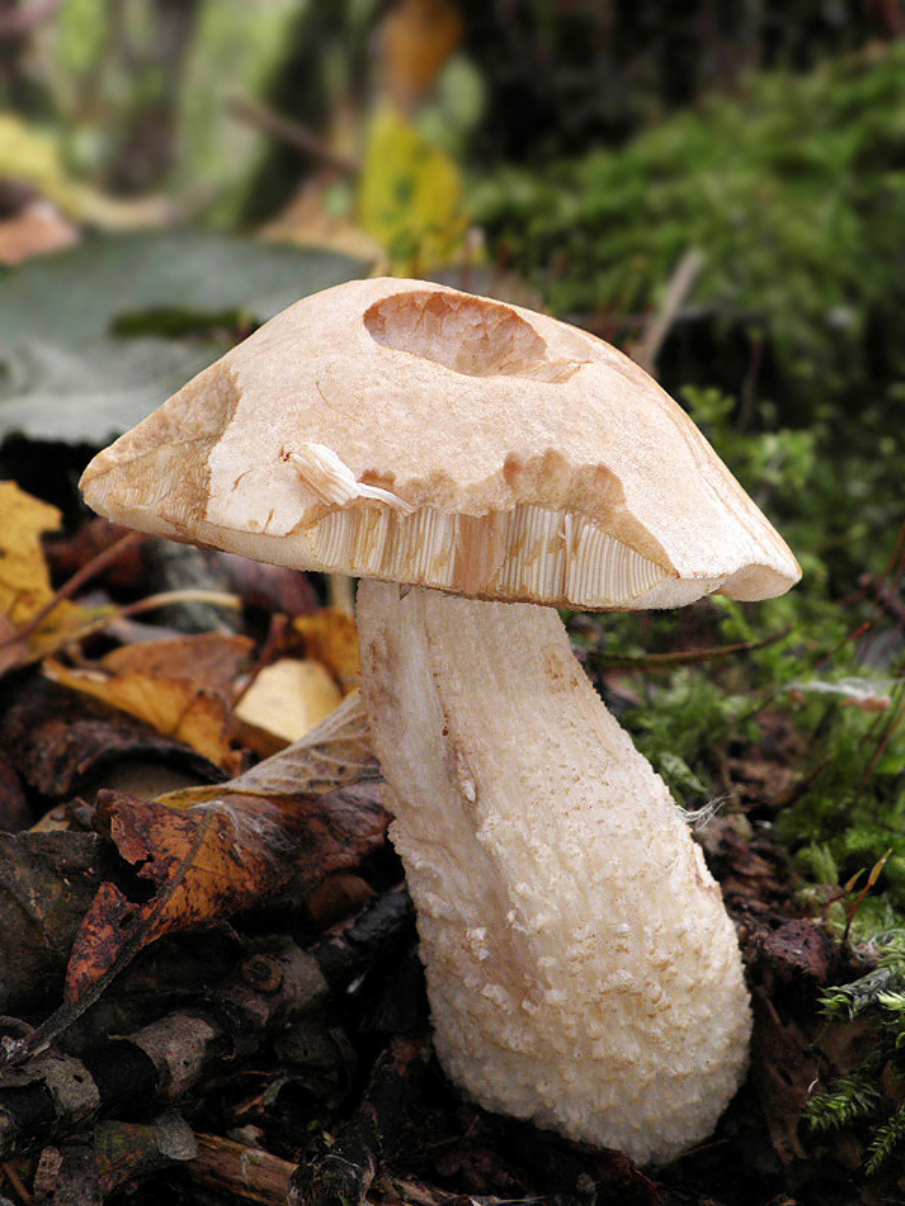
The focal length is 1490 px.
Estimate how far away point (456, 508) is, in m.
0.168
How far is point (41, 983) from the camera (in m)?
0.190
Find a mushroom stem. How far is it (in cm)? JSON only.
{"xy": [549, 881], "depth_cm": 19.2}
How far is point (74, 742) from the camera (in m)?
0.232
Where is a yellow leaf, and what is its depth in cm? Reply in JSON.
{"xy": [169, 686], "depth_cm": 23.7}
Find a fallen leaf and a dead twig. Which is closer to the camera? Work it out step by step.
Fallen leaf: pixel (213, 864), depth ≈ 19.9 cm
Dead twig: pixel (679, 655), depth ≈ 24.3 cm
Comparison: 19.9 < 24.3
Closer to the camera: fallen leaf
